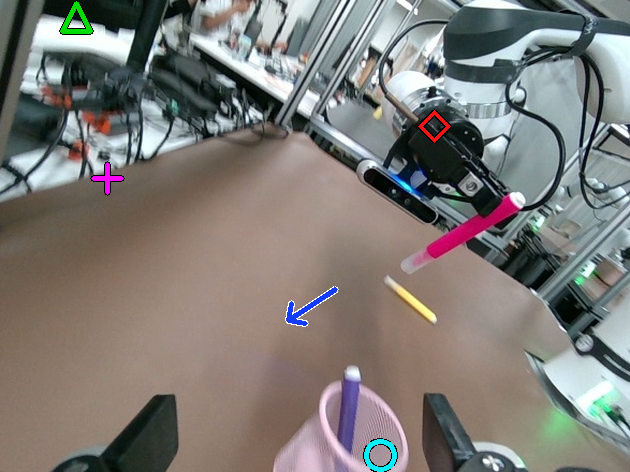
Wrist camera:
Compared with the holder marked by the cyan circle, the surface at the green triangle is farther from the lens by 52 cm.
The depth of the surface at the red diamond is 41 cm.
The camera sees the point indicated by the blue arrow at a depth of 59 cm.
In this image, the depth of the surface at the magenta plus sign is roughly 65 cm.
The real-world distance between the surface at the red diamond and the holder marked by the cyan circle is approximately 31 cm.
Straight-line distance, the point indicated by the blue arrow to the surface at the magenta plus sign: 35 cm.
